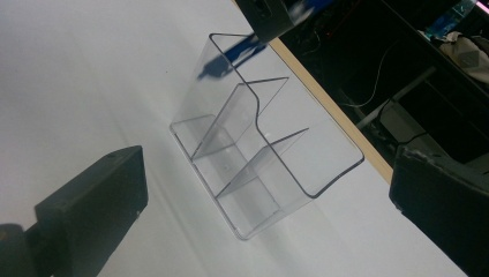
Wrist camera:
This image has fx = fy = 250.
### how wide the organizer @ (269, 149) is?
About 11.4 cm.

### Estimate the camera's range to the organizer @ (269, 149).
About 15.5 cm.

